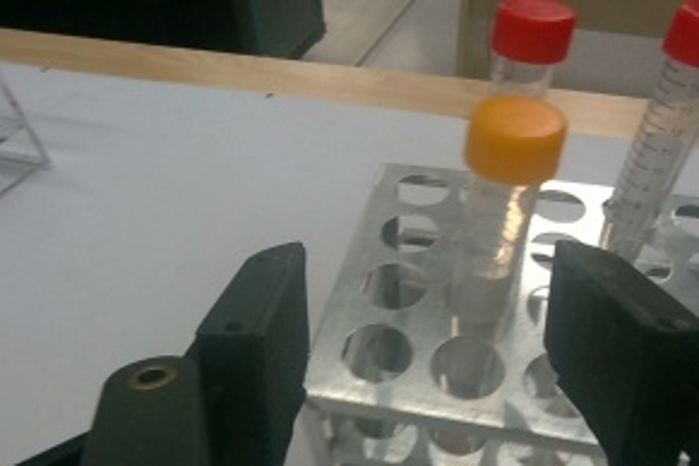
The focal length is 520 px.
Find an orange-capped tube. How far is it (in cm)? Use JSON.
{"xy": [517, 126], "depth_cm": 10.7}
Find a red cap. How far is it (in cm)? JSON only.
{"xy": [541, 30], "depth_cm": 13.2}
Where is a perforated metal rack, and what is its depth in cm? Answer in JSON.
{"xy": [450, 462], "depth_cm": 14.5}
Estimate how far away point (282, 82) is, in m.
0.440
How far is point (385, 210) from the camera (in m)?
0.175
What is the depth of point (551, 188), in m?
0.176
